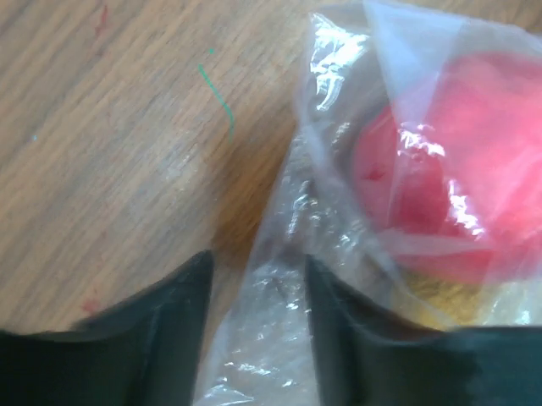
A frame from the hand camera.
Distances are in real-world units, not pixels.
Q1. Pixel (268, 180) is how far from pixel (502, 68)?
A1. 112mm

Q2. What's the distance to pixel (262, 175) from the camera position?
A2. 151mm

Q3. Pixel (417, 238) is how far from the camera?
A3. 154mm

